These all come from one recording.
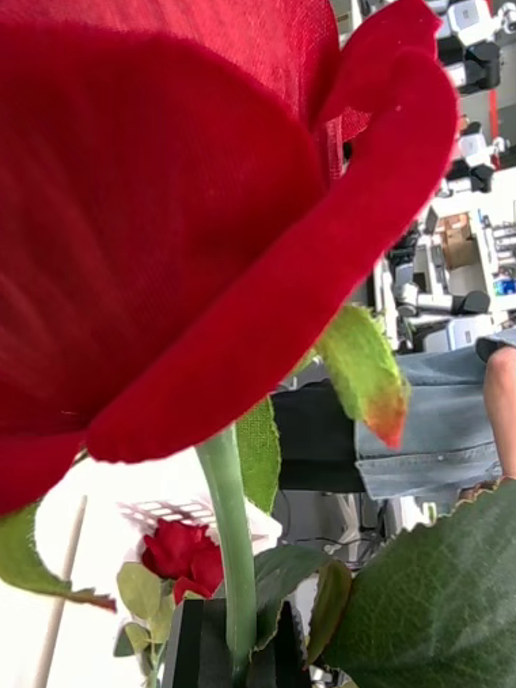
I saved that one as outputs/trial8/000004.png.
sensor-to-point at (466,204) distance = 3.7 m
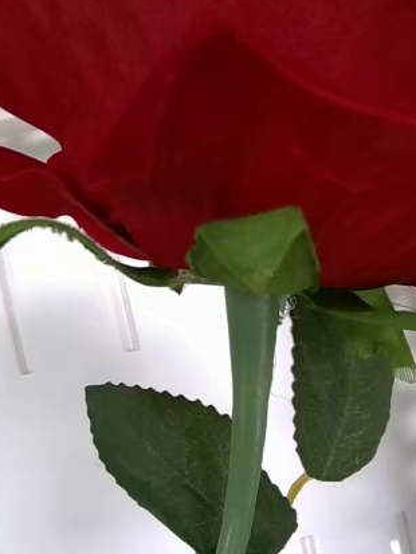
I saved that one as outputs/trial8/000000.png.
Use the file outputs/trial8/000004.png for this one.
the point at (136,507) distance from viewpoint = 0.6 m
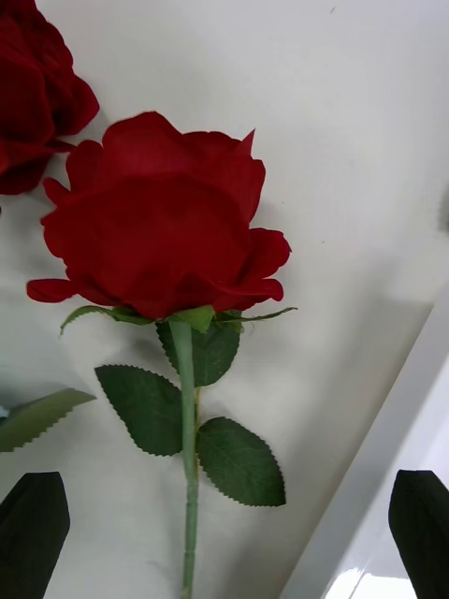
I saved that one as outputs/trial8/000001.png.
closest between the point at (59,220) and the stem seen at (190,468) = the point at (59,220)
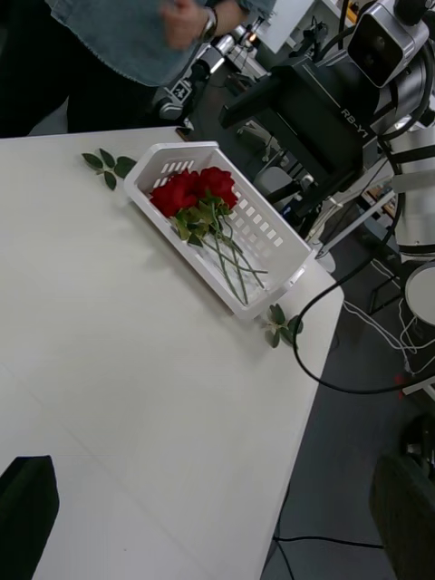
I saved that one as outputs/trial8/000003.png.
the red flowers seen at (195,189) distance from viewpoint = 0.8 m
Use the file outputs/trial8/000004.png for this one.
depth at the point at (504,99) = 3.9 m
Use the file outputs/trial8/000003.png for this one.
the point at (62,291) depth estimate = 0.5 m
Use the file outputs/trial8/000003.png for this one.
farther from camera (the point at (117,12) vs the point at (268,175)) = the point at (268,175)
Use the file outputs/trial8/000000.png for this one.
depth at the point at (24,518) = 0.2 m
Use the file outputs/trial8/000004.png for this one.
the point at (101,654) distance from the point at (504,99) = 4.4 m
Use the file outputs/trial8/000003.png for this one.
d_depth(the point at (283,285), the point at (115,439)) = 0.2 m
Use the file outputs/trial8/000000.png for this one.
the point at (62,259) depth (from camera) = 0.2 m
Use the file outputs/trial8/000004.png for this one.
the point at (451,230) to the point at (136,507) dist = 3.6 m
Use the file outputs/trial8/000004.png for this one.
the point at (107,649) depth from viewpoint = 0.5 m
